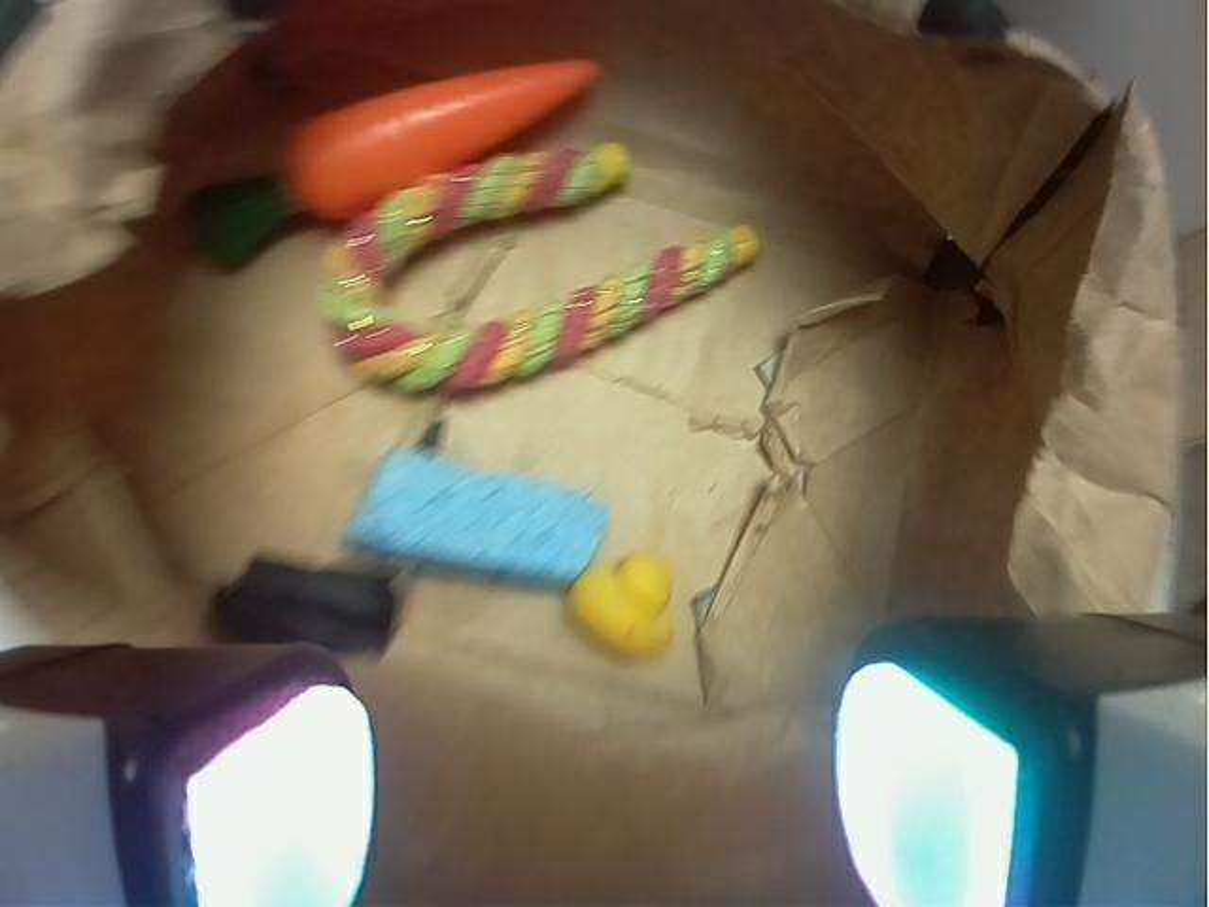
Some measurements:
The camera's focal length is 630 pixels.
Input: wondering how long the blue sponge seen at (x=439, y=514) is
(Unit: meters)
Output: around 0.065 m
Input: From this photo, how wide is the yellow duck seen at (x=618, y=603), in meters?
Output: around 0.028 m
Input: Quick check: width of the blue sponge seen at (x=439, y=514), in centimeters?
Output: around 2.9 cm
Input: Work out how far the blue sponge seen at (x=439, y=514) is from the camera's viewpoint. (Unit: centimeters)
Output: around 17.2 cm
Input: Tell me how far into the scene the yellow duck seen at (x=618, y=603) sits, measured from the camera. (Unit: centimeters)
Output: around 17.8 cm
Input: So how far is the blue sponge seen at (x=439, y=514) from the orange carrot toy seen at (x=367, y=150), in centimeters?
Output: around 10.7 cm
